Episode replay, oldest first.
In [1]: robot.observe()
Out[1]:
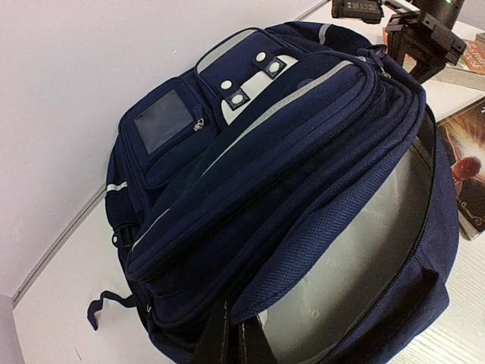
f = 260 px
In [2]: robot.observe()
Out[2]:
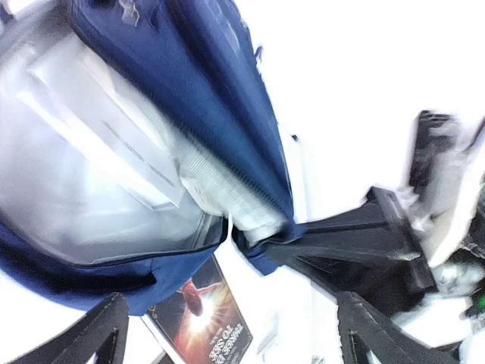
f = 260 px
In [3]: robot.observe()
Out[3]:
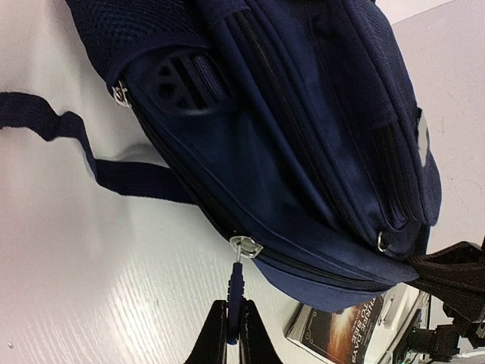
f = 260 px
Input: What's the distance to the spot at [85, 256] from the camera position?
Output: Roughly 13.7 cm.
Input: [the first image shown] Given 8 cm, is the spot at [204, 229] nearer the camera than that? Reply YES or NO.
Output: NO.
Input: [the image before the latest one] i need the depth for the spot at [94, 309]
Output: Around 7.3 cm.
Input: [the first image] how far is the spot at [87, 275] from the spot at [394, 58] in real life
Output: Somewhere around 49.6 cm.
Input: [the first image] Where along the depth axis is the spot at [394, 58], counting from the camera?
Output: That's 22.8 cm.
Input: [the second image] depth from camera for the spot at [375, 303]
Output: 14.3 cm.
